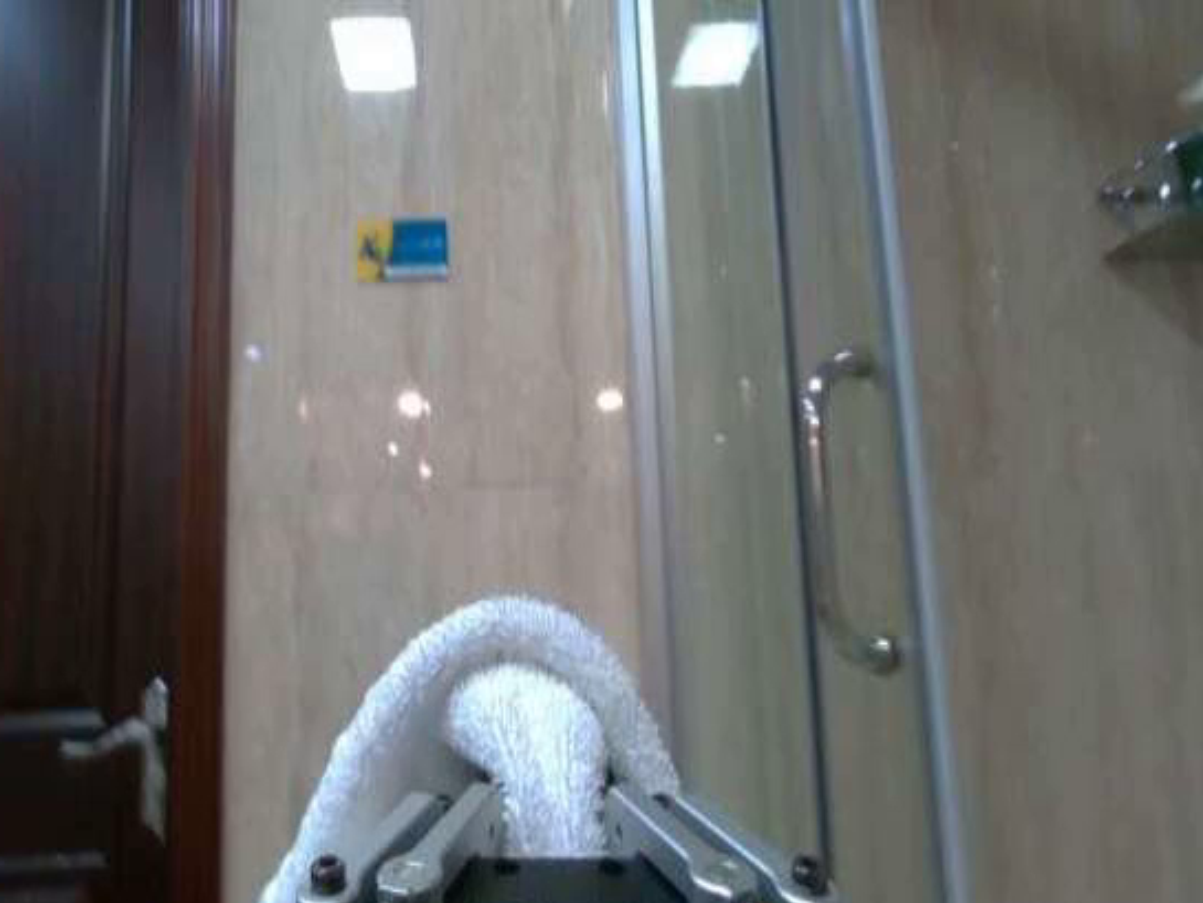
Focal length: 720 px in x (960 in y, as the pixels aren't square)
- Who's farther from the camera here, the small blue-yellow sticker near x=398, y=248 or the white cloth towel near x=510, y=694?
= small blue-yellow sticker
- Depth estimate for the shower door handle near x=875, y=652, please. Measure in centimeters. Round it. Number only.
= 46
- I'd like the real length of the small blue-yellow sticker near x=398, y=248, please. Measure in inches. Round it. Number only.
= 5
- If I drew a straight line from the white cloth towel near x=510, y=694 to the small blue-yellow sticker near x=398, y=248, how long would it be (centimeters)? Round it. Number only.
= 83
